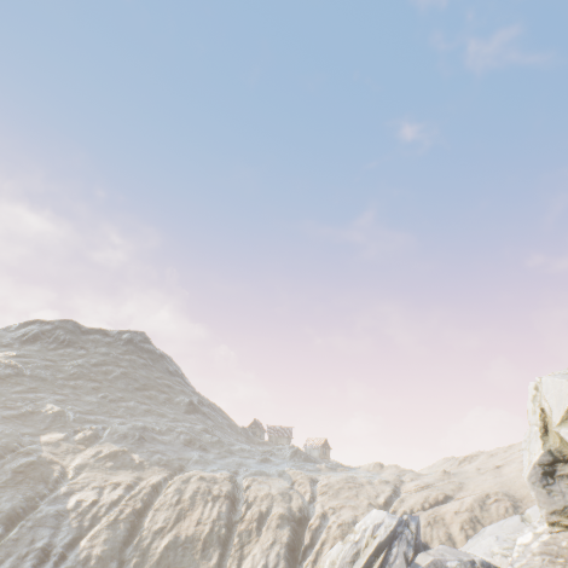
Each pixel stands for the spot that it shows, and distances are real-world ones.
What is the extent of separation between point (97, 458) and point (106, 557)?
20697mm

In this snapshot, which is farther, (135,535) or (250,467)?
(250,467)

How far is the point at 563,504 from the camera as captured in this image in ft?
75.6

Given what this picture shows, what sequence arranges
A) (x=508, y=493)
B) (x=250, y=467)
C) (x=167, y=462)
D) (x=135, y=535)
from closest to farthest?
(x=135, y=535), (x=508, y=493), (x=167, y=462), (x=250, y=467)

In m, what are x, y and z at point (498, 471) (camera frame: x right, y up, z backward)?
(28.13, -24.82, -56.41)

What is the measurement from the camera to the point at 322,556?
36.6 m

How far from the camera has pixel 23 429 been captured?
183ft

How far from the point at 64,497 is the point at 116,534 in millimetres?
8435

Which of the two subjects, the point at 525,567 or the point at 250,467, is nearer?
the point at 525,567

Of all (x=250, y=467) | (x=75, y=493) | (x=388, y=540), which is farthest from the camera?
(x=250, y=467)

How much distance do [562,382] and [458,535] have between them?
21.4m

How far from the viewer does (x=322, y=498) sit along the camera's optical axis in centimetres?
4974

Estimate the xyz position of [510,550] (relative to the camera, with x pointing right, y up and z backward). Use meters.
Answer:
(14.64, -17.40, -28.25)

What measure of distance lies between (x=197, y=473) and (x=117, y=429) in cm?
2040

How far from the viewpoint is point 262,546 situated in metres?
38.1

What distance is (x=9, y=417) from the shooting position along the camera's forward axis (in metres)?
58.1

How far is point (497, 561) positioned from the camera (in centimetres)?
2467

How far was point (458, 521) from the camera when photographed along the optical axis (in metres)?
40.0

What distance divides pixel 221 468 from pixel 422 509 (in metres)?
28.1

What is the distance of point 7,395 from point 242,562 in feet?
180

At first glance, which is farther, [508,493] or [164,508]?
[508,493]

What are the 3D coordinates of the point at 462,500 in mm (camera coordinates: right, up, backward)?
(18262, -22522, -44160)

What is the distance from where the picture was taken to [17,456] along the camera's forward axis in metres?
46.6
